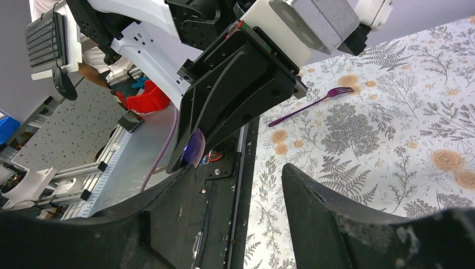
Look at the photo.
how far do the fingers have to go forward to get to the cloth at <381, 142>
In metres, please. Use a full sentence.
The remaining forward travel before the fingers are even with the cloth at <381, 142> is 0.198 metres.

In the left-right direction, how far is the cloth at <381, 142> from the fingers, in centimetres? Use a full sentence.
Taken left-right from the claw, the cloth at <381, 142> is located 26.4 centimetres to the right.

